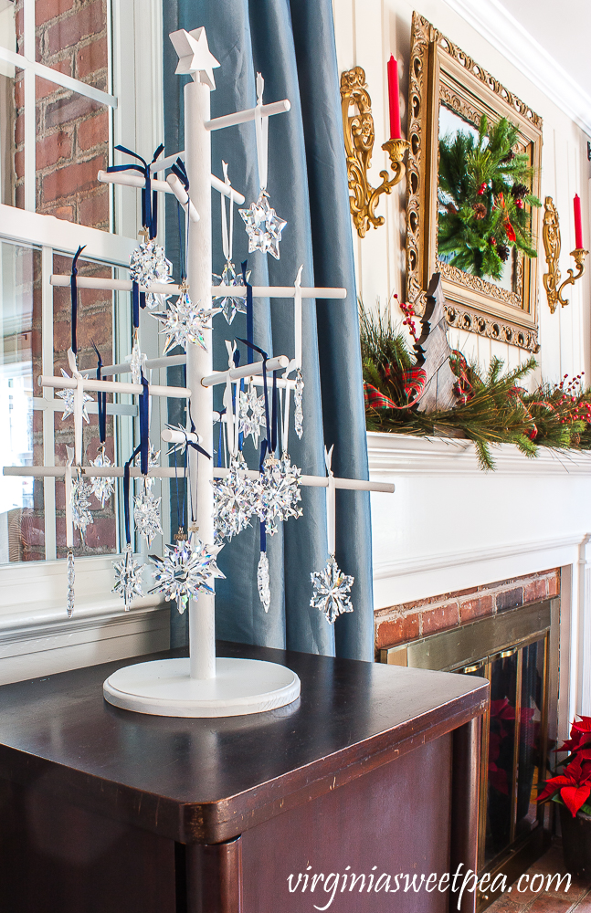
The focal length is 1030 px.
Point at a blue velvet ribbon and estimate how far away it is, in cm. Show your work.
Pixel: (74, 298)
Opposite edges: (74, 353), (79, 246)
Size in pixels = √((79 − 74)² + (353 − 246)²) = 107 px
Actual size ≈ 12.4 cm
Distance = focal length × actual size ÷ size in pixels = 1030 × 12.4 ÷ 107 = 119.4 cm
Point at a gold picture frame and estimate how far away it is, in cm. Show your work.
Pixel: (422, 190)
Opposite edges: (419, 15), (490, 338)
Size in pixels = √((490 − 419)² + (338 − 15)²) = 331 px
Actual size ≈ 78.6 cm
Distance = focal length × actual size ÷ size in pixels = 1030 × 78.6 ÷ 331 = 244.6 cm
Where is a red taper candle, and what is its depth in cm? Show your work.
Pixel: (394, 99)
Opposite edges: (391, 54), (395, 139)
Size in pixels = √((395 − 391)² + (139 − 54)²) = 85 px
Actual size ≈ 17.0 cm
Distance = focal length × actual size ÷ size in pixels = 1030 × 17.0 ÷ 85 = 206.0 cm
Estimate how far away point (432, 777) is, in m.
1.284
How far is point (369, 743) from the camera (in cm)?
115.2
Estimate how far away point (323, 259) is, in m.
1.700
